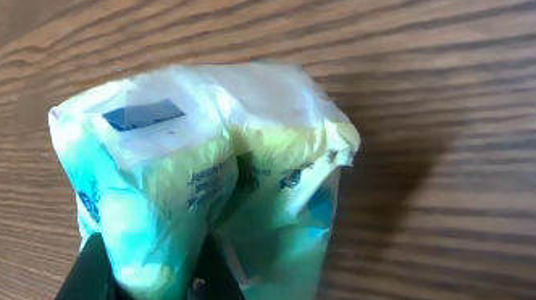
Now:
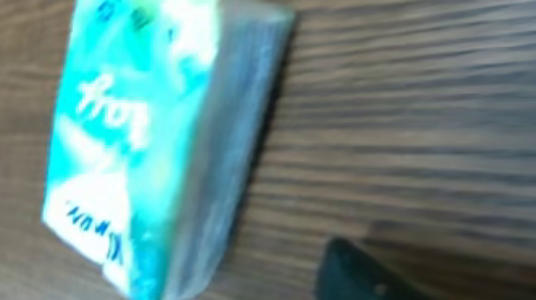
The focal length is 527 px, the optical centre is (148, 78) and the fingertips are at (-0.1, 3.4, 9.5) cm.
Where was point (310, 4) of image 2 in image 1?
[357, 68]
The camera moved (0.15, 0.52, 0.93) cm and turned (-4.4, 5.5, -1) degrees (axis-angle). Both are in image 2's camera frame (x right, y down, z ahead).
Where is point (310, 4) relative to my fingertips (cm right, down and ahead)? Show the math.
In image 1: (357, 68)
Lens distortion: small
With the camera's turn undone = (357, 68) rotated by (4.4, -5.5, 1) degrees = (302, 31)
Parallax in y = 31 - 4 = 27 px
Pixels from centre = 31 - 78 = -47 px
Depth = (focal length · move down - pixels from centre · move ahead) / parallax = (527 · 0.52 - (-47) · 0.93) / 27 = (274.04 - (-43.71)) / 27 = 317.75 / 27 = 11.8 cm
Right of the camera = (x - centre x) · depth / focal length = (310 - 148) · 11.8 / 527 = 3.6 cm
Down from the camera = (y - centre y) · depth / focal length = (4 - 78) · 11.8 / 527 = -1.7 cm
From the fingertips = (right, down, depth) - fingertips = (3.6, -1.7, 11.8) - (-0.1, 3.4, 9.5) = (3.7, -5.1, 2.3) cm
Is that point where the fingertips would close? no
